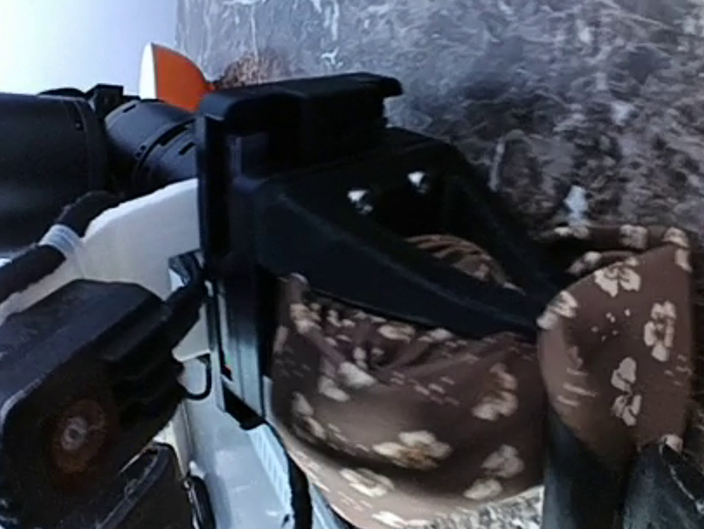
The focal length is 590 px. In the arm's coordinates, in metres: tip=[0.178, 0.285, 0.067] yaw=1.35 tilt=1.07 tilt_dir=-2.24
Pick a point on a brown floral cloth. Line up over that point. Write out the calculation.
Brown floral cloth: pixel (415, 424)
Spot straight below the gripper: (406, 483)
Offset right in the image: about 0.004 m
Offset up in the image: about 0.013 m
Image right, in the arm's axes = (cos(yaw), sin(yaw)) = (cos(1.35), sin(1.35)) = (0.219, 0.976)
Image up, in the arm's axes = (-sin(yaw), cos(yaw)) = (-0.976, 0.219)
Move = offset right * image right + offset up * image up = 0.004 * (0.219, 0.976) + 0.013 * (-0.976, 0.219) = (-0.012, 0.007) m
Target = tip + move = (0.178, 0.285) + (-0.012, 0.007) = (0.166, 0.292) m
Distance to move = sqrt((-0.012)^2 + 0.007^2) = 0.014 m
Lined up before the move (within 0.02 m)? 0.014 < 0.02, so yes
